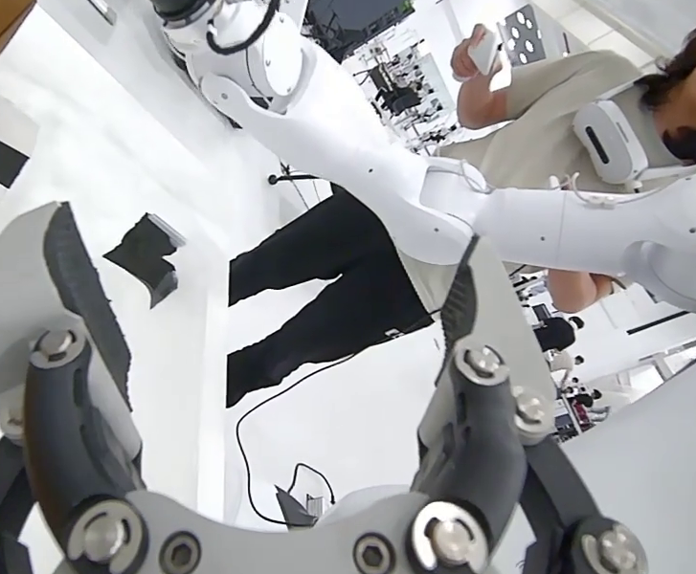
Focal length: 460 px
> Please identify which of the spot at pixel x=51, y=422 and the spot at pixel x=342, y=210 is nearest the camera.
The spot at pixel x=51, y=422
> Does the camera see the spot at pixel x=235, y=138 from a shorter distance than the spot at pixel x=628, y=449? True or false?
False
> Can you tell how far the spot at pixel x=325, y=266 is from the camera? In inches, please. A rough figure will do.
45 inches
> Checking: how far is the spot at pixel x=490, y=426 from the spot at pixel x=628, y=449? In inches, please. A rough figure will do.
16 inches
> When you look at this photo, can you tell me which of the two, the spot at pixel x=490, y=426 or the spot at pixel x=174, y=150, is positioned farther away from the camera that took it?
The spot at pixel x=174, y=150
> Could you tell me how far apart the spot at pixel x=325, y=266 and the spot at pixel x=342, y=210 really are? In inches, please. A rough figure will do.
6 inches
